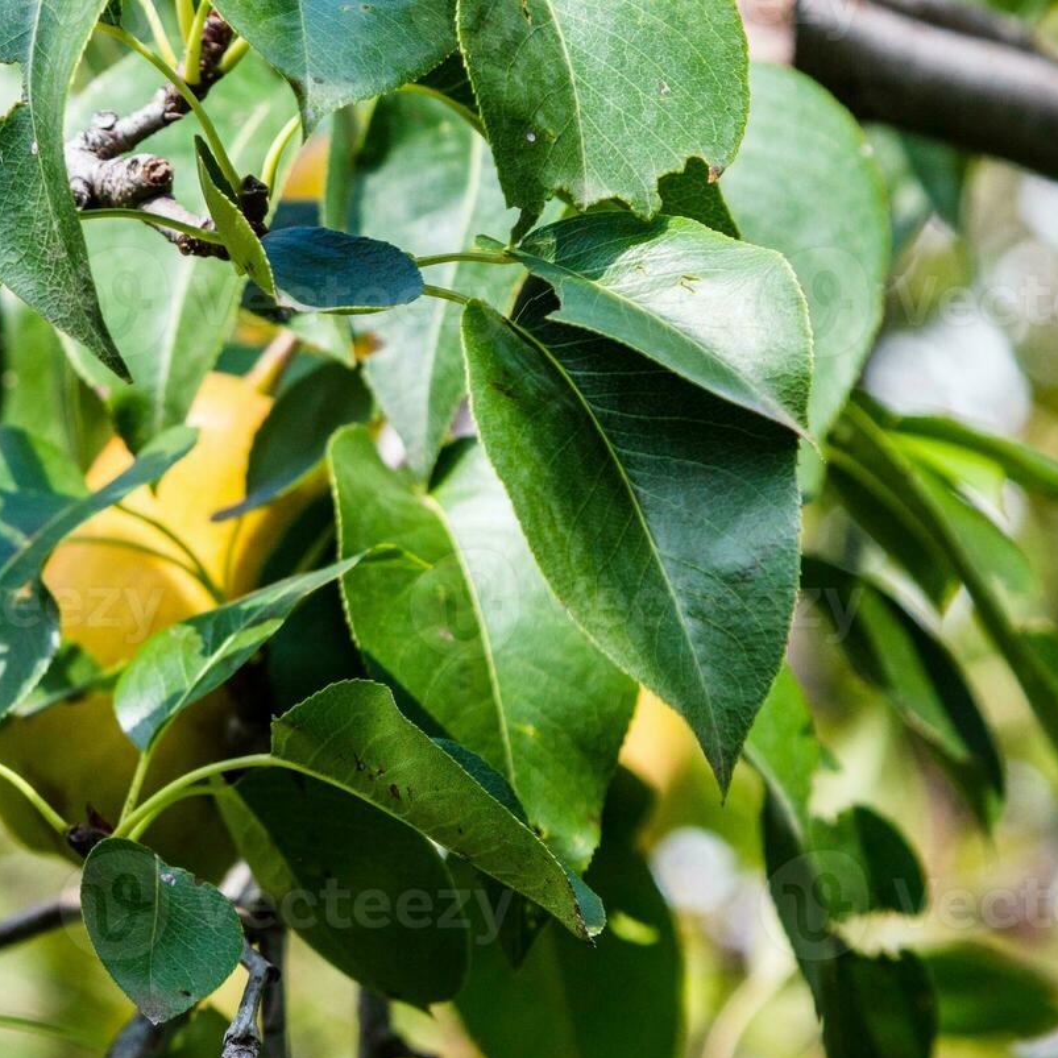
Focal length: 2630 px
### What's the distance to the leaf stem near column 187, row 784 from the camera position? Give it in inches.
17.8

### How far into the scene is the green leaf near column 832, row 969, counting from the camera? Give it in inches.
21.0

### Next, the distance between the leaf stem near column 187, row 784 and the green leaf near column 832, row 969. Give it in inches.
6.2

